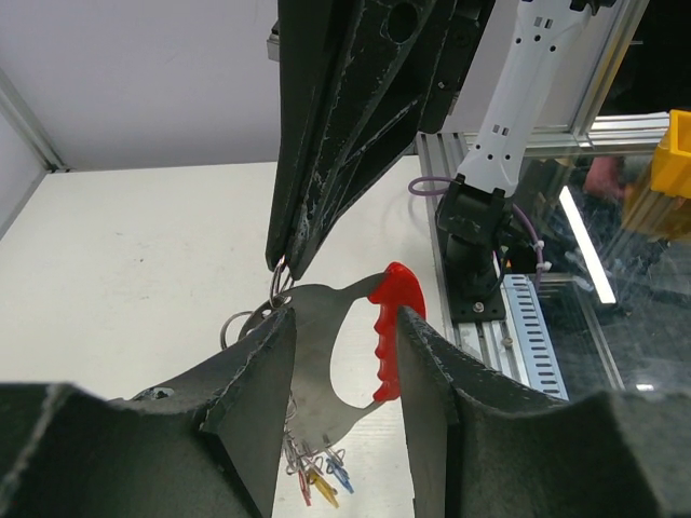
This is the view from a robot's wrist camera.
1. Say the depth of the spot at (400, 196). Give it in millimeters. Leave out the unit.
690
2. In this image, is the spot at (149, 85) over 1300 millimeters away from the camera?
No.
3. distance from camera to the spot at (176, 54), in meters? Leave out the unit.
0.679
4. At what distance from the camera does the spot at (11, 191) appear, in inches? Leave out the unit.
29.6
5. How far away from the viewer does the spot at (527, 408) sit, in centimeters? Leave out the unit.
6.5
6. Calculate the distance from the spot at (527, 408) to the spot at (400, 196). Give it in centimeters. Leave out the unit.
64.2
